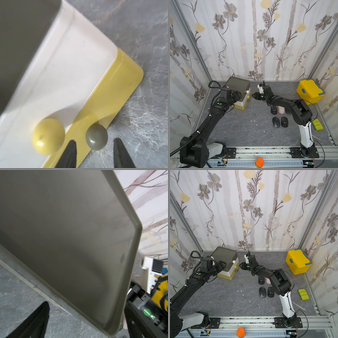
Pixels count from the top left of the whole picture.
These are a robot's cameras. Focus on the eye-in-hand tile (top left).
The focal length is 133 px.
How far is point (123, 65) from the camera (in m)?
0.142
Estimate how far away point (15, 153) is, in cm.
11.4
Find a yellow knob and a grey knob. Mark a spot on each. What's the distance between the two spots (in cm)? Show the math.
Yellow knob: at (48, 136), depth ≈ 10.7 cm
Grey knob: at (96, 137), depth ≈ 15.5 cm
Gap in the image plane ≈ 4.7 cm
Depth gap = 15.5 - 10.7 = 4.8 cm
Distance = √(gap in the image plane² + depth gap²) = √(4.7² + 4.8²) = 6.7 cm
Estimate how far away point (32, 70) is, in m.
0.084
